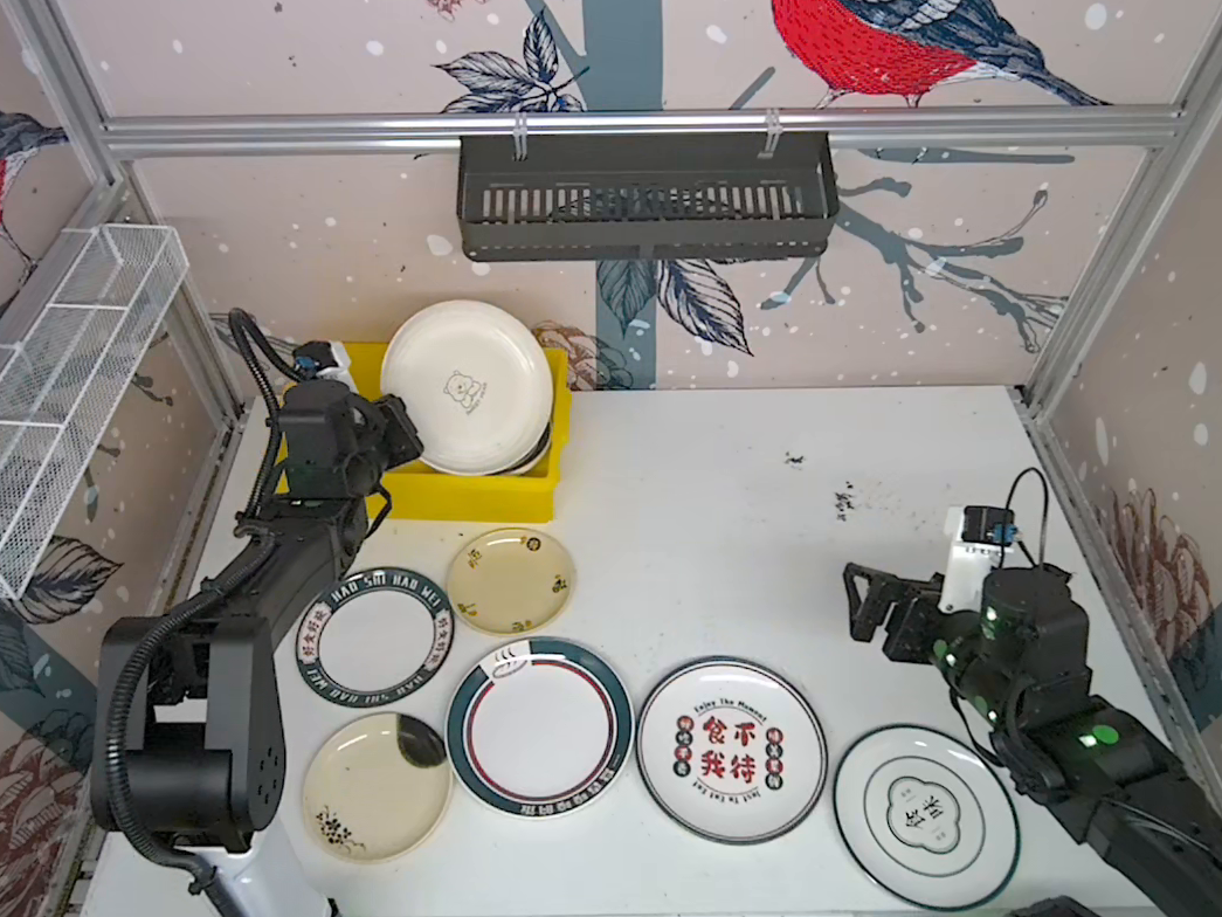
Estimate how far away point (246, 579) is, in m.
0.579
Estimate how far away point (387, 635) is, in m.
0.995
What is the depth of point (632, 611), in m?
1.013
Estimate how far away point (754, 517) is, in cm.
111.3
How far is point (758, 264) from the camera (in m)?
1.133
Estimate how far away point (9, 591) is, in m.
0.659
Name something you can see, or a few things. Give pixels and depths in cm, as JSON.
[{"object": "black hanging basket", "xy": [649, 197], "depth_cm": 108.6}, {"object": "white wire mesh basket", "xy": [52, 385], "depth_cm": 82.7}]
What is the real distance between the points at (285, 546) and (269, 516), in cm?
6.9
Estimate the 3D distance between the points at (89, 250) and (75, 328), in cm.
9.1
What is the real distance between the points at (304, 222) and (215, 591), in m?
0.679
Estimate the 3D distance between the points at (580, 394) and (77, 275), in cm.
65.9
